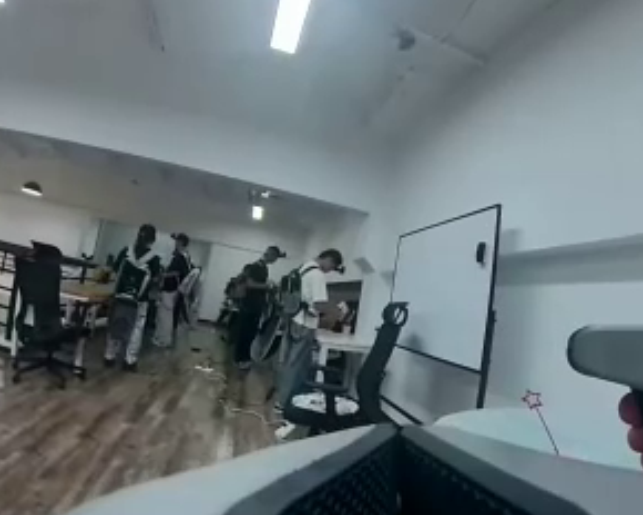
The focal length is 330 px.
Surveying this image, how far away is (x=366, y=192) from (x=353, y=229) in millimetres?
800

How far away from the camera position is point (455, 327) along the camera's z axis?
6.009 ft

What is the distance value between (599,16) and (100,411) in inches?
166.02

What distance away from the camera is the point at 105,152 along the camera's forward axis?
337.8 cm

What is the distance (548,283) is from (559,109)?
3.233 ft

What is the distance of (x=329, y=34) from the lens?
2745 mm

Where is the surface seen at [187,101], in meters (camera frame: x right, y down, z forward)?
(-1.534, -1.710, 3.554)

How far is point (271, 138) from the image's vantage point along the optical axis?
3.72 metres

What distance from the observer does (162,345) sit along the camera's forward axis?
5387 mm

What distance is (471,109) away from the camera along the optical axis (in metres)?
2.42

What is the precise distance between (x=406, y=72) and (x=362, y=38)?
19.56 inches

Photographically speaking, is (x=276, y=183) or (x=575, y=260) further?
(x=276, y=183)

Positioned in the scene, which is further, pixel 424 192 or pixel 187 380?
pixel 187 380

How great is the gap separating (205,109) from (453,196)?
2.84m

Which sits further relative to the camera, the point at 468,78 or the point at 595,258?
the point at 468,78

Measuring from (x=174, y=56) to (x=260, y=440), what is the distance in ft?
13.29

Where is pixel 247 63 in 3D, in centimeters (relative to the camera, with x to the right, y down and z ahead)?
(-87.9, -211.2, 346.0)

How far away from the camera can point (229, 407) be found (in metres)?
3.06

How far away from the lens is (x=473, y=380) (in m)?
1.97

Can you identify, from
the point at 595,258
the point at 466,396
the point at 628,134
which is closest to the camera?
the point at 628,134

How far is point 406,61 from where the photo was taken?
2.78 metres

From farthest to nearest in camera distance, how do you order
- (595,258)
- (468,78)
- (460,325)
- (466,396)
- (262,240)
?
(262,240) > (468,78) > (466,396) > (460,325) > (595,258)

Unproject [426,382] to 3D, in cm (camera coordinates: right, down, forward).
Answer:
(82.9, 103.2, 253.3)
